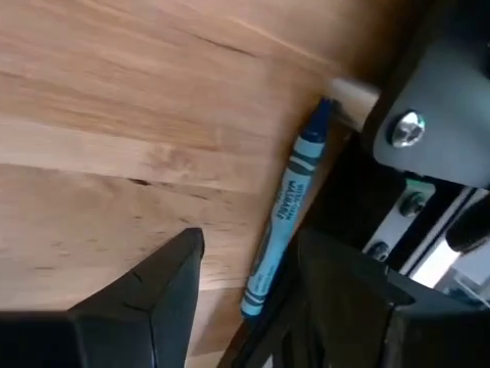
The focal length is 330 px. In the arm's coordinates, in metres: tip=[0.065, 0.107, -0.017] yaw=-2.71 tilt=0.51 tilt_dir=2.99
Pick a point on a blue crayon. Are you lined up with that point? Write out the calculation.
Blue crayon: at (290, 209)
Where the gripper would land: (243, 227)
Gap right in the picture ~ 0.015 m
Gap up in the picture ~ 0.006 m
Picture right, in the arm's axes = (cos(yaw), sin(yaw)) = (cos(-2.71), sin(-2.71)) = (-0.908, -0.418)
Picture up, in the arm's axes = (-sin(yaw), cos(yaw)) = (0.418, -0.908)
Move = gap right * picture right + gap up * picture up = 0.015 * (-0.908, -0.418) + 0.006 * (0.418, -0.908) = (-0.011, -0.012) m
Target = tip + move = (0.065, 0.107) + (-0.011, -0.012) = (0.054, 0.095) m
Length of the move = sqrt((-0.011)**2 + (-0.012)**2) = 0.016 m
Lined up (within 0.02 m)? 0.016 < 0.02, so yes
